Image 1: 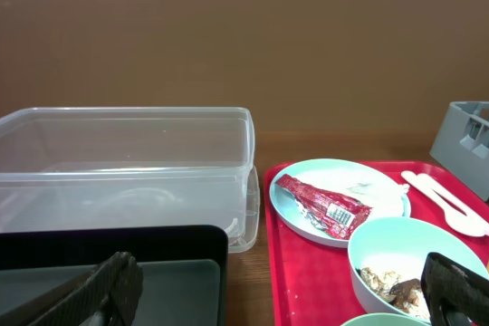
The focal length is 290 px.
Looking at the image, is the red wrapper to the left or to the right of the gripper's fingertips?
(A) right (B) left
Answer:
A
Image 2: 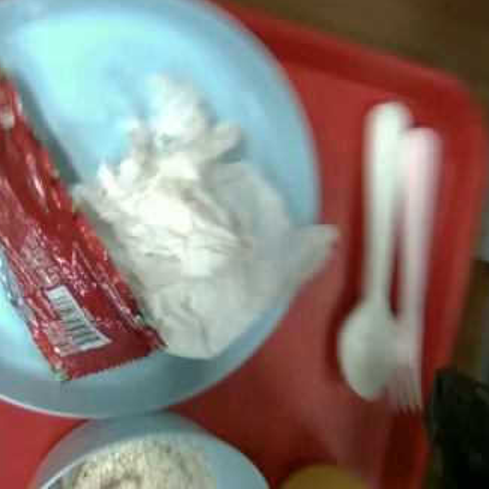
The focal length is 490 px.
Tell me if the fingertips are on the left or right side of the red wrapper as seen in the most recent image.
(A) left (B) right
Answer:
B
